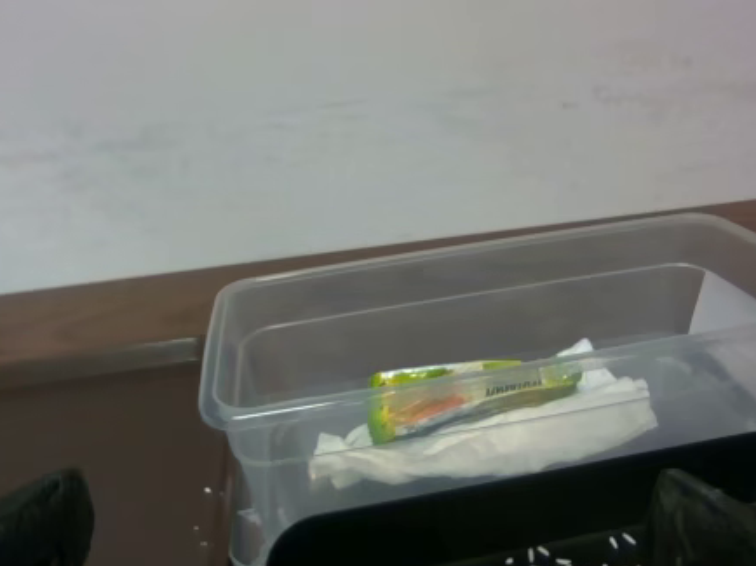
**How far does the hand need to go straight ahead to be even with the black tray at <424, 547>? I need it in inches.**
5.0 inches

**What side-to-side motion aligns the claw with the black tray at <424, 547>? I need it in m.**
Right 0.029 metres

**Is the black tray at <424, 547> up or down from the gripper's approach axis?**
Down

